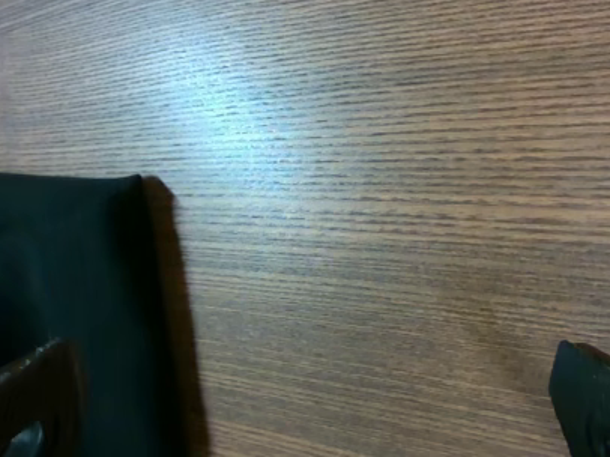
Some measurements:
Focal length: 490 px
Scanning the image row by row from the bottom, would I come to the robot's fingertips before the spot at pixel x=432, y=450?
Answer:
no
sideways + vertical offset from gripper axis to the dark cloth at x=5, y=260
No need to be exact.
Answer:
left by 157 mm / down by 59 mm
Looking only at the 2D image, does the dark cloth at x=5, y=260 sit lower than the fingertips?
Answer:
no
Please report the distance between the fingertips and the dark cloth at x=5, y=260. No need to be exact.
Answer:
209 mm
